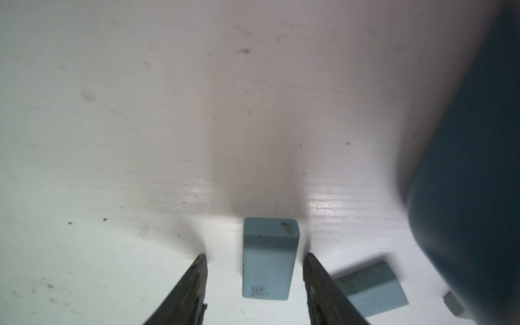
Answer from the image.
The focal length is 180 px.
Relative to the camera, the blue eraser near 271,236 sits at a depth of 3 inches.
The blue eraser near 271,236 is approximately 1 inch in width.
